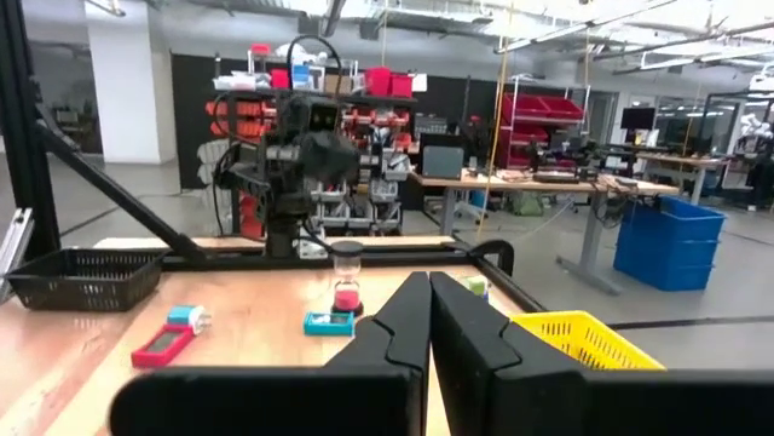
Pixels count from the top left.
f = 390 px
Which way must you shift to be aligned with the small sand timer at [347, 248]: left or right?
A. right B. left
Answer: B. left
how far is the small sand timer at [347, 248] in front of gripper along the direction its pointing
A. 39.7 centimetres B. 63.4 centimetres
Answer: A. 39.7 centimetres
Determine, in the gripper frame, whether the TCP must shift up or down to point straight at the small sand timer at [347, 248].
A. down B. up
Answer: A. down
